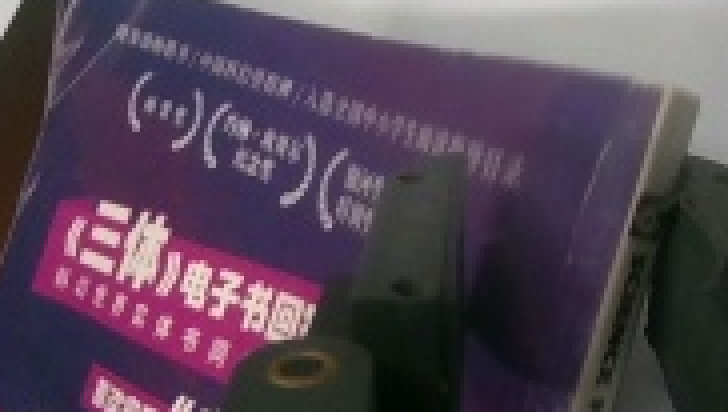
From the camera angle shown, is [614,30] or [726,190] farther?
[614,30]

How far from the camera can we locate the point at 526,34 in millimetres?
149

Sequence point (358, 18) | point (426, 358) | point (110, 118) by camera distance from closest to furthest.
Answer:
point (426, 358)
point (358, 18)
point (110, 118)

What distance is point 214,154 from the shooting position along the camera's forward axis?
0.177 meters

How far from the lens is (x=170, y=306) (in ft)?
0.591

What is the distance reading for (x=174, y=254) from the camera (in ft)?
0.596

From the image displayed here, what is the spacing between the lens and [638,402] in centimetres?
11.9

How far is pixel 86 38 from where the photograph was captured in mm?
220

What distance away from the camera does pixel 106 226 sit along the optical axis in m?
0.201

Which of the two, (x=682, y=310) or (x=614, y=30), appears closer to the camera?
(x=682, y=310)

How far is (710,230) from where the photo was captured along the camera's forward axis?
0.252ft

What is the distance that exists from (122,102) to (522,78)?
0.123m

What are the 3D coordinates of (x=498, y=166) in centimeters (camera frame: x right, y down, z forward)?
(1.7, -0.5, 10.7)

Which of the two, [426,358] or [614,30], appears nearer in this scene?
[426,358]

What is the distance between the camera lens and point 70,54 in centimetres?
22.4

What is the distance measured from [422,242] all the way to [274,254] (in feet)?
0.260

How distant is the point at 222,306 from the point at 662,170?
0.331 ft

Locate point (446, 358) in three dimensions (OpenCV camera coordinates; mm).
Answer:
(7, 13, 74)

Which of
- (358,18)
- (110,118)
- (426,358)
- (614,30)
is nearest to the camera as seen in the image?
(426,358)

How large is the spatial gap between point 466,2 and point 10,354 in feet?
0.456

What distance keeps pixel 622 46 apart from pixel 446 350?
79 millimetres

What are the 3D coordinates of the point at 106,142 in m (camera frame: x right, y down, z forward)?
(-0.058, -0.015, 0.207)

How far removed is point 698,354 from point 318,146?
0.284ft
